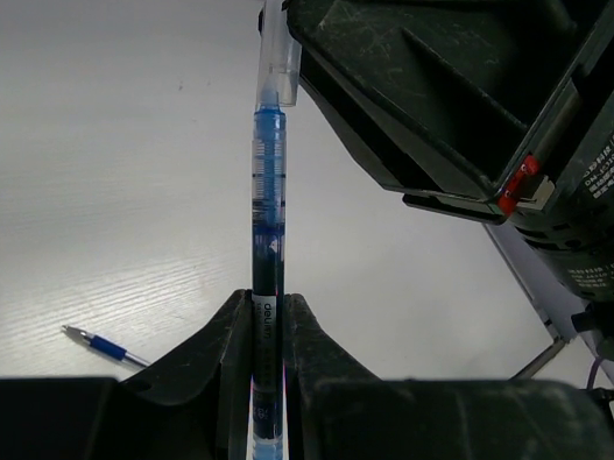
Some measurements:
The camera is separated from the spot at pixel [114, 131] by 19 inches.
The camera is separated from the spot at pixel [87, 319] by 15 inches.
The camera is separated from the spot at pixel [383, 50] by 5 inches.
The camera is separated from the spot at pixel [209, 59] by 25 inches.
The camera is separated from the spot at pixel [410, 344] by 22 inches.
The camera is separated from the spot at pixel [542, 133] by 6 inches.
